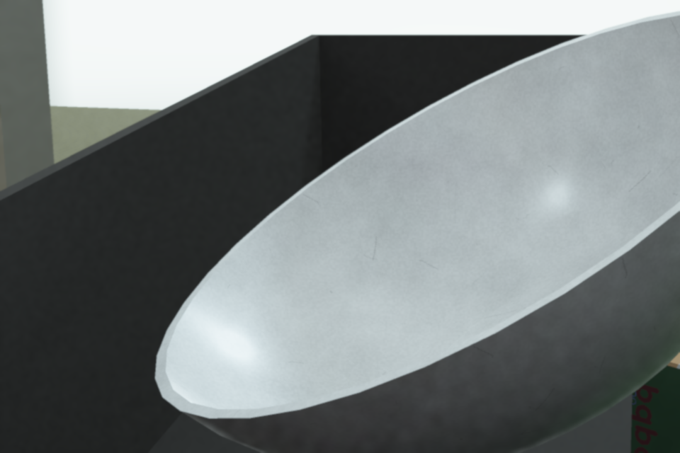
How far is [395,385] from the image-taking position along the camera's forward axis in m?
0.278

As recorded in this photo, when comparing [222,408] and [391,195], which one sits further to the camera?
[391,195]

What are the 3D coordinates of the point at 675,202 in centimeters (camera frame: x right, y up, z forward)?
(8.8, 0.6, 38.0)

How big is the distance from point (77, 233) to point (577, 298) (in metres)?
0.218

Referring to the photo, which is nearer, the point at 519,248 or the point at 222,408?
the point at 222,408

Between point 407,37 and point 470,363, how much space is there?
0.508m

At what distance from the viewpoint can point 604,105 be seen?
406 millimetres

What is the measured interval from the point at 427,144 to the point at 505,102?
2.6cm

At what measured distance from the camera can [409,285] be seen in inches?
16.35

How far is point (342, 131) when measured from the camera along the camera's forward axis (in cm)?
78.7

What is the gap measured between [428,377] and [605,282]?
38 millimetres

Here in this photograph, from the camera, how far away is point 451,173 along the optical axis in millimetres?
427

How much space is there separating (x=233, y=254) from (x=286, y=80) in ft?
1.021

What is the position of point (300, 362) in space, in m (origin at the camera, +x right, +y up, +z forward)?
(-0.011, -0.037, 0.392)

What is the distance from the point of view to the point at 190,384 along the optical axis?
1.163 feet

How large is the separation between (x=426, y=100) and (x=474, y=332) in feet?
1.286

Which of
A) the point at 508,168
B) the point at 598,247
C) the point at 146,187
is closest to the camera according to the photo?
the point at 598,247

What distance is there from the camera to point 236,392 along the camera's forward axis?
14.47 inches

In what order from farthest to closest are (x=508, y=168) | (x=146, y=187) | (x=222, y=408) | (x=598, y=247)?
(x=146, y=187) → (x=508, y=168) → (x=598, y=247) → (x=222, y=408)

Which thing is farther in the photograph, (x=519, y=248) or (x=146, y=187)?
(x=146, y=187)

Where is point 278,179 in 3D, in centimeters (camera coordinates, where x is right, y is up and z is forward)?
(-3.0, 2.3, 69.8)

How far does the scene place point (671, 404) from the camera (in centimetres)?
38.5

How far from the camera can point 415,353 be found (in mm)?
398
